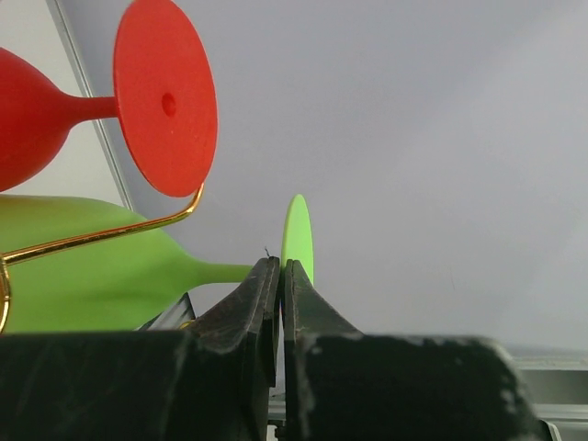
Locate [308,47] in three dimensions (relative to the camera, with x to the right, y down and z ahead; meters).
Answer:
(0.016, -0.268, 0.543)

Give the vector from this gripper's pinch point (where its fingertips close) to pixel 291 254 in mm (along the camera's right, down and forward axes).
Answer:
(2, -4, -3)

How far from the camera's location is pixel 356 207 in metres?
0.660

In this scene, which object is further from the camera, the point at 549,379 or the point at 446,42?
the point at 549,379

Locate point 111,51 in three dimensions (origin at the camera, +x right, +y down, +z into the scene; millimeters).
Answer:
(-304, -281, 580)

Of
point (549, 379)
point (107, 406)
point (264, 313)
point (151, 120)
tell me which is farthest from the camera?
point (549, 379)

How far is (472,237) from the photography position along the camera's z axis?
66.2 cm

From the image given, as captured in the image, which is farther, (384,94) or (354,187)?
(354,187)

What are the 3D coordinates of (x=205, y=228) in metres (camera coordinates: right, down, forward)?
(-0.182, 0.008, 0.706)

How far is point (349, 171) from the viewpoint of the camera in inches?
24.84

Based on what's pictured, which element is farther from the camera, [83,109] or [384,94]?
[384,94]

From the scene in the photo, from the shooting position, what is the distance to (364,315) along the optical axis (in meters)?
0.770

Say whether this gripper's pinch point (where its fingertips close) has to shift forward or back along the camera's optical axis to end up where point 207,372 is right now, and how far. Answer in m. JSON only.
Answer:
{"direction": "back", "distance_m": 0.108}

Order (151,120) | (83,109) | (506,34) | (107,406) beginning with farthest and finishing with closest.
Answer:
(506,34), (83,109), (151,120), (107,406)

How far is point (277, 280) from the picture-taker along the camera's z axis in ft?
0.378

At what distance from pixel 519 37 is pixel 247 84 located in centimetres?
40.8

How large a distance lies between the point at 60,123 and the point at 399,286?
669 mm

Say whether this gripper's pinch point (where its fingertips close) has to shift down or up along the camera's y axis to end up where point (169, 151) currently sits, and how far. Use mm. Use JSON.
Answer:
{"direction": "up", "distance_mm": 45}

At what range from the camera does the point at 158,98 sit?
136mm

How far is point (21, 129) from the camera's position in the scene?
15.3cm

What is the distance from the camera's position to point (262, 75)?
1.865 feet

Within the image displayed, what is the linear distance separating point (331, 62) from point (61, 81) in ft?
1.282

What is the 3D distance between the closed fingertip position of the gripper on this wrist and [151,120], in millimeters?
75

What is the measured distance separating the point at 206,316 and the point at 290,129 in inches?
21.57

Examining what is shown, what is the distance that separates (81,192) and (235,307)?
52.4 centimetres

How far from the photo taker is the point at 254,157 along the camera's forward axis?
63.0 cm

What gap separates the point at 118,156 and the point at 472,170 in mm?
614
